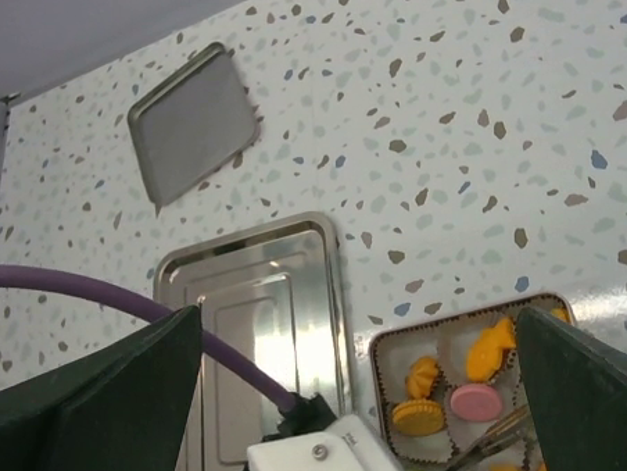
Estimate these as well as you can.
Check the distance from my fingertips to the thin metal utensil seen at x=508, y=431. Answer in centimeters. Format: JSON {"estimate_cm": 36.7}
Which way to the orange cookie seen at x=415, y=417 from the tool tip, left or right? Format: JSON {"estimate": "right"}
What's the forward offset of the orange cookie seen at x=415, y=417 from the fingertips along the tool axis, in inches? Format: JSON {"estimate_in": 4.6}
